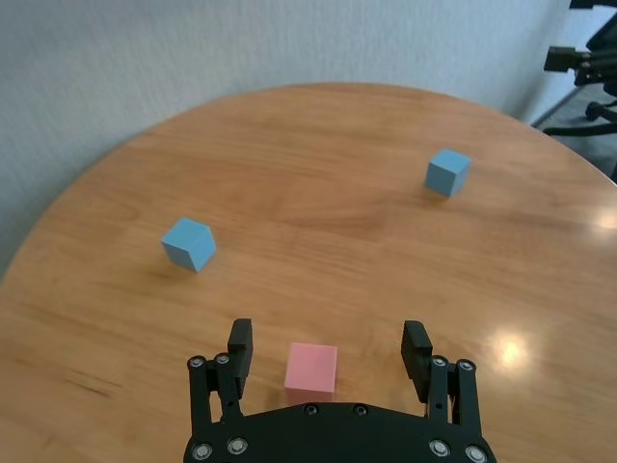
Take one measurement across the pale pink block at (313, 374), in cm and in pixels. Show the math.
Physical span ≈ 3.1 cm
Endpoints: (285, 372), (335, 377)
Span in pixels = √((335 − 285)² + (377 − 372)²) = 50 px
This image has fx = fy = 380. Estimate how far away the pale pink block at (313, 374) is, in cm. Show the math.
Depth = focal length × physical span ÷ span in pixels = 380 × 3.1 ÷ 50 = 23.6 cm
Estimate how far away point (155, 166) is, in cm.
44.7
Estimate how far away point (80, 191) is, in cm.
42.4
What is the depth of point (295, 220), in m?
0.371
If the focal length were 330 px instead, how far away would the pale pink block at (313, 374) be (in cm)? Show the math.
Depth = focal length × physical span ÷ span in pixels = 330 × 3.1 ÷ 50 = 20.5 cm
